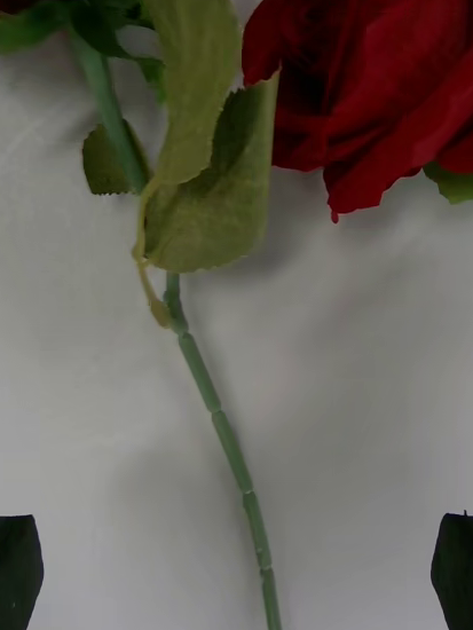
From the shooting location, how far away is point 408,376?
17.1 cm

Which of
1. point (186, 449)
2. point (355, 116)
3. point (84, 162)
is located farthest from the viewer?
point (186, 449)

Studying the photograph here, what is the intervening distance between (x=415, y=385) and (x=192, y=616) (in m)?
0.122

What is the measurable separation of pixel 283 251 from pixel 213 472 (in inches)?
3.26

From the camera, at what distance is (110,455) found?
155mm

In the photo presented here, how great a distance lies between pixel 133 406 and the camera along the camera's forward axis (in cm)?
15.4

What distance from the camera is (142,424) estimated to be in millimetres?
155

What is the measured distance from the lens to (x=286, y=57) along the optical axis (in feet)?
0.386

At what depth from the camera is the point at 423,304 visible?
0.549ft

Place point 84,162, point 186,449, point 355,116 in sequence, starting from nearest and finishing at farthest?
point 355,116, point 84,162, point 186,449

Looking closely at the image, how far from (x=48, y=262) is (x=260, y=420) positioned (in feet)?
0.295

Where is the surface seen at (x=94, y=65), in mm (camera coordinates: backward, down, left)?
(-131, -74, 42)

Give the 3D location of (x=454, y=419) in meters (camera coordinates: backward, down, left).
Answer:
(-0.178, 0.042, -0.086)

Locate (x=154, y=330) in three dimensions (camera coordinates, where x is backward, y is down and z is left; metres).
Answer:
(-0.151, 0.005, 0.028)

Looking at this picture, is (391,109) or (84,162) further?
(84,162)

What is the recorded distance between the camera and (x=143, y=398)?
15.4cm

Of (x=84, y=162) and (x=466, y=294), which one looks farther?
(x=466, y=294)

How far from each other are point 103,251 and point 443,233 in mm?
121

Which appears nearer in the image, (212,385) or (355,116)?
(355,116)

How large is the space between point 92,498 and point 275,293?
0.095m

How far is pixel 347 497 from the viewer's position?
174mm

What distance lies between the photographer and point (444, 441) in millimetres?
178

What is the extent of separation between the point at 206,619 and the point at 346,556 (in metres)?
0.059
